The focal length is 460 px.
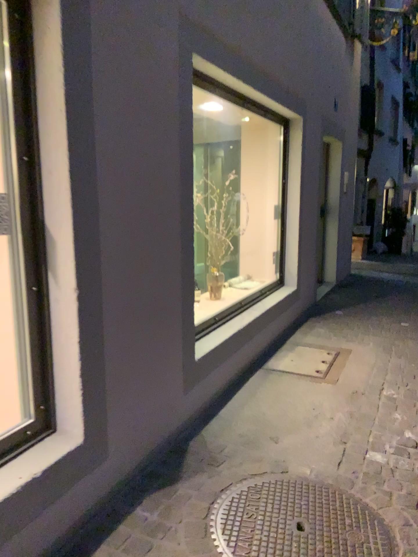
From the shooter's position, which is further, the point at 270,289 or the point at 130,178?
the point at 270,289

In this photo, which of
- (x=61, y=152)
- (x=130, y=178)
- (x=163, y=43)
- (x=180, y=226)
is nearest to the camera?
(x=61, y=152)

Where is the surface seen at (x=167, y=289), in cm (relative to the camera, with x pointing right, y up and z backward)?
(-21, -9, -238)

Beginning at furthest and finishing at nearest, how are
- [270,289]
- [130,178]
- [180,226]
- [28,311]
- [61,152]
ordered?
[270,289] → [180,226] → [130,178] → [28,311] → [61,152]

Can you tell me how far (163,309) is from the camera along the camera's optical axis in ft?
7.70

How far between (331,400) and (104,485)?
165 cm

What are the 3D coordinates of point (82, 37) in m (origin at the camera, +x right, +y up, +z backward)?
(-0.45, 0.85, -1.67)

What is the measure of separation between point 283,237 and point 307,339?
3.67 ft

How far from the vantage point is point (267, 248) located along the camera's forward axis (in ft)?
15.6

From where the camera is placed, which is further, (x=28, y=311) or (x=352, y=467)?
(x=352, y=467)

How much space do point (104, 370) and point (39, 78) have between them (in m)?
1.15

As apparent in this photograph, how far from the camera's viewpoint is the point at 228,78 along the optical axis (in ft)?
9.80

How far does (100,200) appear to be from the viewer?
184cm

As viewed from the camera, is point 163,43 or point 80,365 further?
point 163,43

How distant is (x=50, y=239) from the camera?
1.77 metres

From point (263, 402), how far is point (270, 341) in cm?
109

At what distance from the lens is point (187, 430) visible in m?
2.59

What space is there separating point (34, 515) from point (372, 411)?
207cm

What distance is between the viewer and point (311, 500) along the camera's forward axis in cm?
204

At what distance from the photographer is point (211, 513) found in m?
1.94

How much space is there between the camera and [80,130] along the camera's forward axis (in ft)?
5.56

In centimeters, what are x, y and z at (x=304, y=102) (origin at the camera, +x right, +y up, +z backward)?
(100, 175, -478)

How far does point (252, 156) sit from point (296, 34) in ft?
3.90
